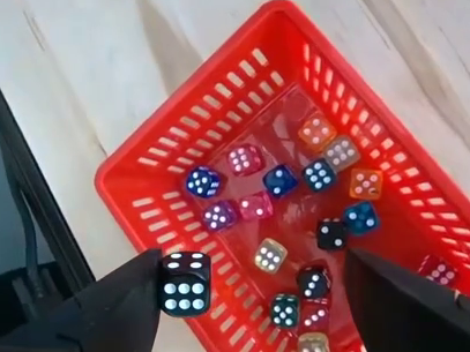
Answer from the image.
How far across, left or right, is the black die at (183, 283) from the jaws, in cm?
2.1 centimetres to the left

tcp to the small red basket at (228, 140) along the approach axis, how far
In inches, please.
4.2 inches

